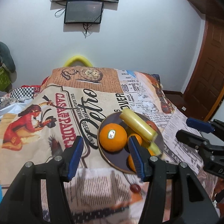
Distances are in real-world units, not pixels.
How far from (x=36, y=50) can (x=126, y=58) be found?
113.9 cm

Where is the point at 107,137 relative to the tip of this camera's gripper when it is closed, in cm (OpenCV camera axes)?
(-0.3, 1.9, 8.8)

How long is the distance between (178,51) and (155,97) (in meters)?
1.546

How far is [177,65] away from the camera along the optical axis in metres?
1.472

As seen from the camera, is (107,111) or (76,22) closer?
(107,111)

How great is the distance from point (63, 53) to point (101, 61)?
1.578ft

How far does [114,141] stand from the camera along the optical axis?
218mm

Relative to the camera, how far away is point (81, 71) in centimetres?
49.9

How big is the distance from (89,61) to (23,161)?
4.045 ft

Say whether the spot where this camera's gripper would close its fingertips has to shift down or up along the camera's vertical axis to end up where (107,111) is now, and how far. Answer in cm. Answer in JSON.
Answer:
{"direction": "up", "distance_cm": 3.5}

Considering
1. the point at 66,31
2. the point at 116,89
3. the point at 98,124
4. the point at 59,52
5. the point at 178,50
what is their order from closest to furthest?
the point at 98,124 < the point at 116,89 < the point at 66,31 < the point at 59,52 < the point at 178,50

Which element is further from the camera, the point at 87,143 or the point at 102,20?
the point at 102,20

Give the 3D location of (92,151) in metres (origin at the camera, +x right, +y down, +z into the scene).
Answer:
(-0.045, 0.094, 0.235)

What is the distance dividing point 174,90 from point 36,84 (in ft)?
7.916

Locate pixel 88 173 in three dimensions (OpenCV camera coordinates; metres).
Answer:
(-0.050, 0.134, 0.199)

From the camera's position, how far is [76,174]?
0.191 metres

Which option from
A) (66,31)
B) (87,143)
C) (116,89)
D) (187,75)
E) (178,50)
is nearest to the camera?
(87,143)

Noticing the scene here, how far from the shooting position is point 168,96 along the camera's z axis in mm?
1791

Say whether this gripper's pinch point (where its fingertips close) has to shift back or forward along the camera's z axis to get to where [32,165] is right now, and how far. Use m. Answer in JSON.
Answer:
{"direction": "back", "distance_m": 0.073}

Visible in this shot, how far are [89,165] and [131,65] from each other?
4.542ft

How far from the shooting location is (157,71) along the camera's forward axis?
1.494 meters

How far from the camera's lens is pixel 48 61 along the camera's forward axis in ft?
3.236

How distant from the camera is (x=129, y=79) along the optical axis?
1.829ft

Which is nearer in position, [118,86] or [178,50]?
[118,86]

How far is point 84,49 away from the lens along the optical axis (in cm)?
103.8

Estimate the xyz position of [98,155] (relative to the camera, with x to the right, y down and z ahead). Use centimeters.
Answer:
(-3.1, 10.2, 23.4)

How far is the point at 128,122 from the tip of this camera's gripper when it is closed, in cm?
12.8
